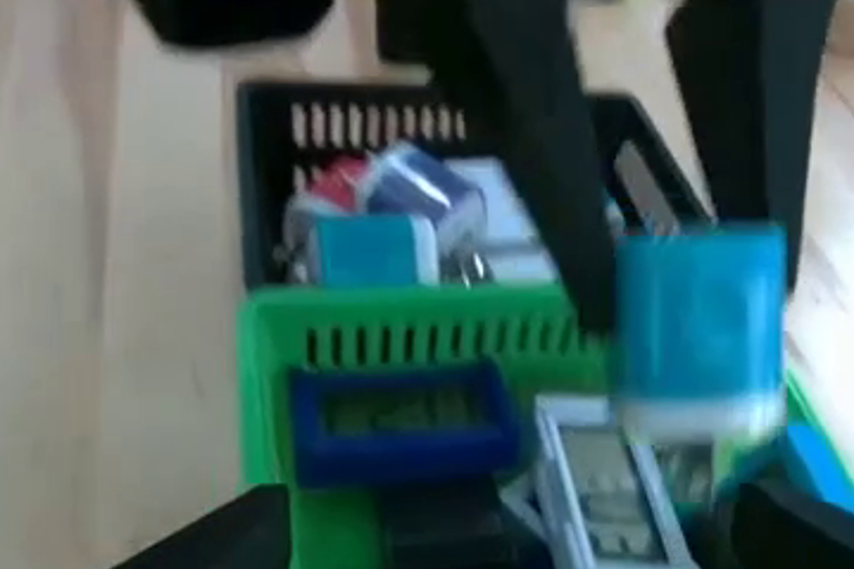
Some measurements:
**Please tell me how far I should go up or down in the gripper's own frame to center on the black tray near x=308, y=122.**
The gripper should go 4.9 centimetres up.

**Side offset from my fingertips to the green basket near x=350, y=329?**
That's 4.1 centimetres left.

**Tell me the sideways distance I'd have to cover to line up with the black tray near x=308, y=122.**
6.6 centimetres left, approximately.

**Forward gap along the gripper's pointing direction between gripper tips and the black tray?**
Around 20.2 centimetres to go.

